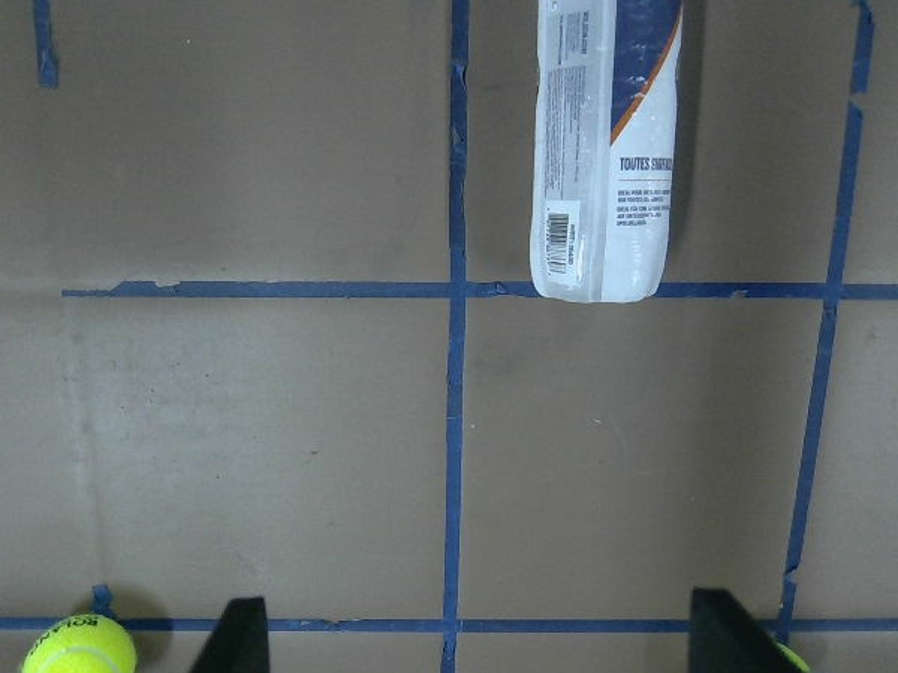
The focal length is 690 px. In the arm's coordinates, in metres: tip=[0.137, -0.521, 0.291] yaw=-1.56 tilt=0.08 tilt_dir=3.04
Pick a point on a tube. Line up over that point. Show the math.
Tube: pixel (606, 150)
Spot straight below the gripper: (445, 371)
Gap right in the picture: about 0.080 m
Gap up in the picture: about 0.128 m
Picture right, in the arm's axes = (cos(yaw), sin(yaw)) = (cos(-1.56), sin(-1.56)) = (0.011, -1.000)
Picture up, in the arm's axes = (-sin(yaw), cos(yaw)) = (1.000, 0.011)
Move = gap right * picture right + gap up * picture up = 0.080 * (0.011, -1.000) + 0.128 * (1.000, 0.011) = (0.129, -0.079) m
New position = tip + move = (0.137, -0.521) + (0.129, -0.079) = (0.266, -0.600) m
Distance to move = sqrt(0.129^2 + (-0.079)^2) = 0.151 m
Lined up before moving (within 0.02 m)? 0.151 >= 0.02, so no
